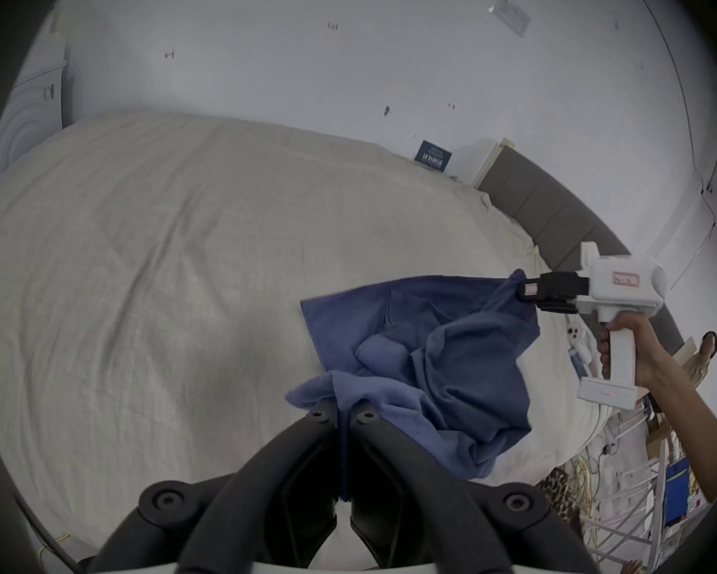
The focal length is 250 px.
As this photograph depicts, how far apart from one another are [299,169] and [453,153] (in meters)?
0.921

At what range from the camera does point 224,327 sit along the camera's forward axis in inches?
9.50

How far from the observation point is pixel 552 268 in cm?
71.5

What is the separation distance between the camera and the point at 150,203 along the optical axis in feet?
0.970

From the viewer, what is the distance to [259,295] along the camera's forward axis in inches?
11.18

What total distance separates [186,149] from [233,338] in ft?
1.718

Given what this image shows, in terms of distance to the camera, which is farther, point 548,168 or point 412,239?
point 548,168

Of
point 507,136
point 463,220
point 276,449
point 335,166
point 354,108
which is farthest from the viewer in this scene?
point 507,136

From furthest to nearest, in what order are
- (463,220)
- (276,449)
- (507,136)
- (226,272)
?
(507,136) > (463,220) > (226,272) > (276,449)

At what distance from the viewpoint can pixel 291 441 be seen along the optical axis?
69mm

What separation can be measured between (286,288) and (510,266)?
0.613 m

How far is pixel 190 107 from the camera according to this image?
705 mm

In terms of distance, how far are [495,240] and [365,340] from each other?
62.2 cm

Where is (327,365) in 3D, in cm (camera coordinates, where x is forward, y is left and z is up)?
(25.9, 3.3, -8.5)

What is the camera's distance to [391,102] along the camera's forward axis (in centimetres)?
88.0

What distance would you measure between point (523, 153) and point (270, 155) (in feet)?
4.469

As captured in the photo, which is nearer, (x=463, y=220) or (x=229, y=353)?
(x=229, y=353)

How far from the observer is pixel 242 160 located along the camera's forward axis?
1.597 ft

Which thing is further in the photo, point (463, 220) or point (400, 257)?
point (463, 220)

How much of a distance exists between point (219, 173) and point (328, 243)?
0.920 feet

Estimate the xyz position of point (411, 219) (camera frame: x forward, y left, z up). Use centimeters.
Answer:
(56.7, -12.6, 16.0)

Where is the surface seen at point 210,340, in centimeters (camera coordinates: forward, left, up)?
(22.5, 15.5, -5.6)

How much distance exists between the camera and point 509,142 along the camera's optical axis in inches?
38.20
